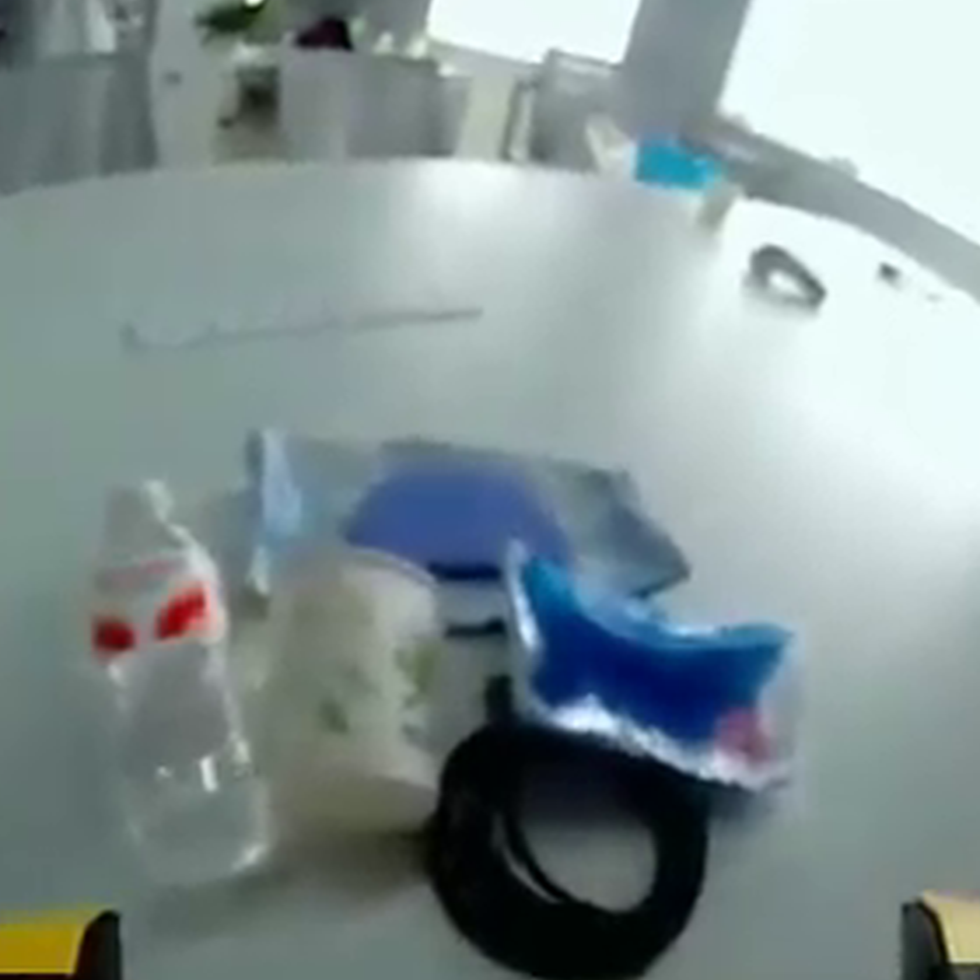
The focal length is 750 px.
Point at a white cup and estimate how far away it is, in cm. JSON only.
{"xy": [344, 747], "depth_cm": 22.0}
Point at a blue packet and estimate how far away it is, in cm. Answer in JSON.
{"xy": [680, 694], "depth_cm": 29.7}
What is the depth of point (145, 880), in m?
0.22
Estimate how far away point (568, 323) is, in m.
0.62
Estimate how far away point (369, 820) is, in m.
0.24
